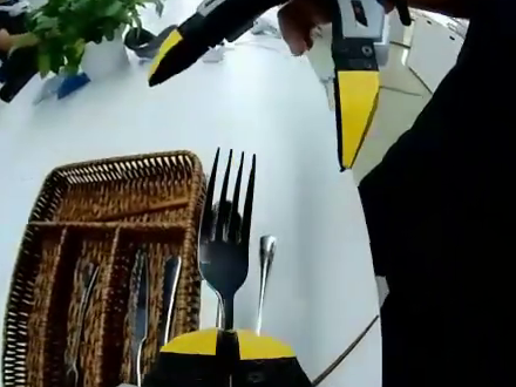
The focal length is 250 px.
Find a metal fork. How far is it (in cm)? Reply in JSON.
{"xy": [224, 233], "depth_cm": 13.7}
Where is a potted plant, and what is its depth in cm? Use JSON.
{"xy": [79, 27], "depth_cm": 37.7}
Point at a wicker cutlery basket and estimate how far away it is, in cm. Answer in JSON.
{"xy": [100, 210], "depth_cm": 31.1}
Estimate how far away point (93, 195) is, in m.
0.328
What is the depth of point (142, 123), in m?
0.412
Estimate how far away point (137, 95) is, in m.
0.470
